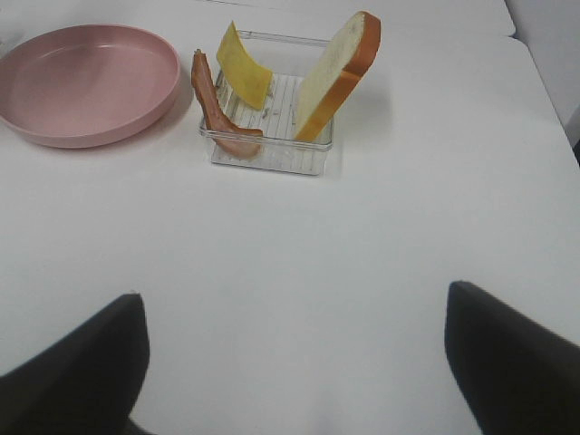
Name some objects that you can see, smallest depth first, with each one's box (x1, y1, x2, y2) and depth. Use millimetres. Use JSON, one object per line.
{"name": "bread slice", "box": [295, 12, 381, 141], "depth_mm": 423}
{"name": "brown sausage", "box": [191, 49, 263, 159], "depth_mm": 434}
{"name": "pink plate", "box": [0, 25, 180, 148], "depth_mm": 537}
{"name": "yellow cheese slice", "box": [217, 22, 273, 110], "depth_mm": 542}
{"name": "clear plastic basket", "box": [199, 31, 334, 175], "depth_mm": 571}

